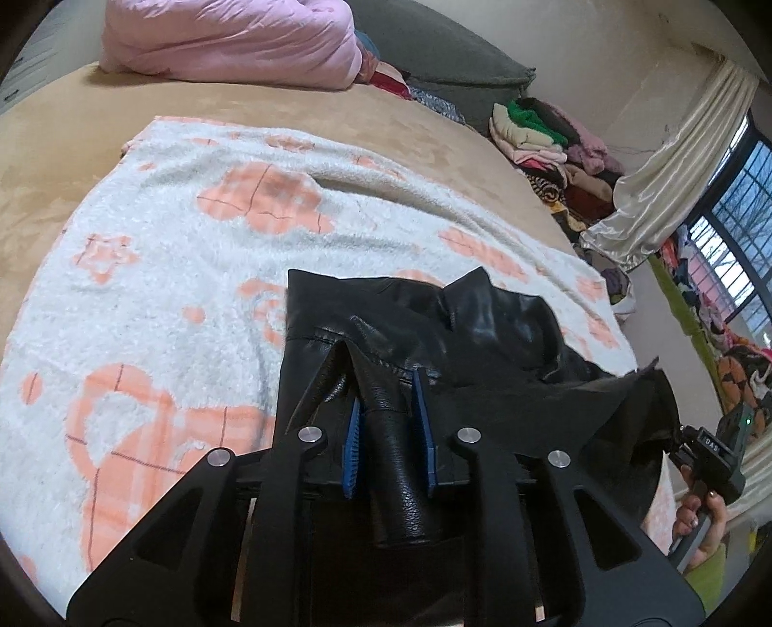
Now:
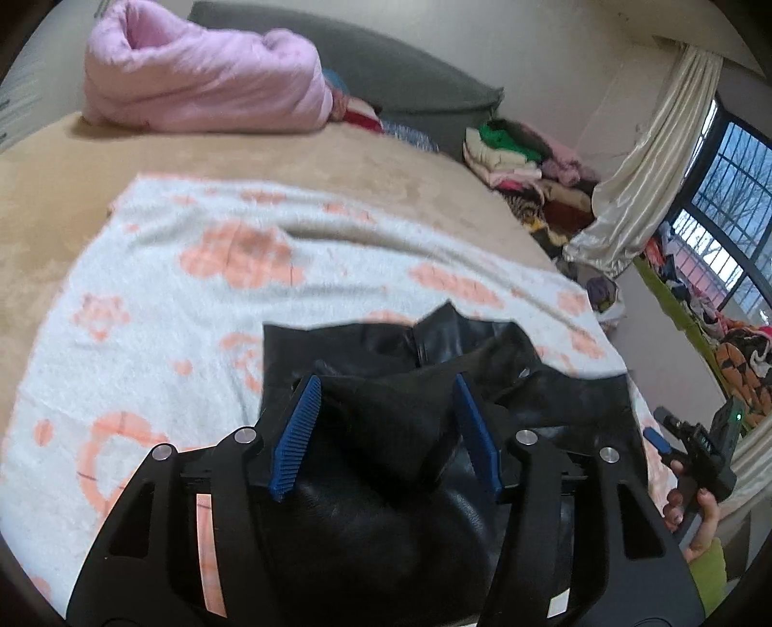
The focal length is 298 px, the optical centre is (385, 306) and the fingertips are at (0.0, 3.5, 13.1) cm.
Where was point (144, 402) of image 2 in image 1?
[146, 354]
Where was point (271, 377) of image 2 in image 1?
[296, 330]
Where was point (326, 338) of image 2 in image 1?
[358, 291]
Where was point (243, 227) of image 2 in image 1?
[269, 170]
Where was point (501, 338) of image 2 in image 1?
[527, 313]
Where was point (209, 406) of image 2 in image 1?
[221, 360]
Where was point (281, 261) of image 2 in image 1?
[308, 207]
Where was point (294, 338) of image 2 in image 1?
[323, 288]
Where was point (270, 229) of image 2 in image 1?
[299, 174]
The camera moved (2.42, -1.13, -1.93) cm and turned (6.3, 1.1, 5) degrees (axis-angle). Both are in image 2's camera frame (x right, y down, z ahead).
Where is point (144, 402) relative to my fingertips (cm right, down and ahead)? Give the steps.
In image 1: (146, 354)
Lens distortion: too large to triangulate
Depth by eye ≈ 15.2 cm
Right of the camera ≈ -17.3 cm
Down from the camera ≈ 6.9 cm
From the fingertips = (right, down, depth) - fingertips = (-17.3, 6.9, 15.2) - (0.0, 3.5, 13.1) = (-17.3, 3.4, 2.1) cm
Between the fingers? no
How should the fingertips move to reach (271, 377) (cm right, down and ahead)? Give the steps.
In image 1: (296, 330)
Lens distortion: too large to triangulate
Depth by eye ≈ 19.5 cm
Right of the camera ≈ -8.0 cm
Down from the camera ≈ 5.0 cm
From the fingertips = (right, down, depth) - fingertips = (-8.0, 5.0, 19.5) - (0.0, 3.5, 13.1) = (-8.0, 1.5, 6.4) cm
Between the fingers? no
